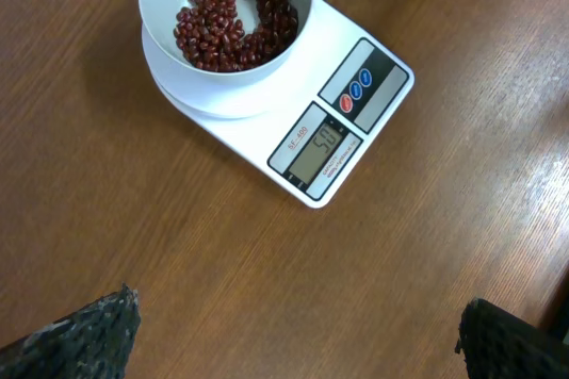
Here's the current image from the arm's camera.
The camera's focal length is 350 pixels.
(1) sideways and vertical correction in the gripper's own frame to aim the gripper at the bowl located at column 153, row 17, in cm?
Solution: Left 10.7 centimetres; up 7.6 centimetres
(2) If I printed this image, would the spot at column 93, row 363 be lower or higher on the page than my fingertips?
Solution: Lower
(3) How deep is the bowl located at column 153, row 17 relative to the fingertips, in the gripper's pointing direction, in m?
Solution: ~0.201 metres
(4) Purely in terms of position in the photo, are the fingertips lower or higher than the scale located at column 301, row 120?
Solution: Lower
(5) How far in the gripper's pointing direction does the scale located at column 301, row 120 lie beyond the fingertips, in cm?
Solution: ~22.0 centimetres
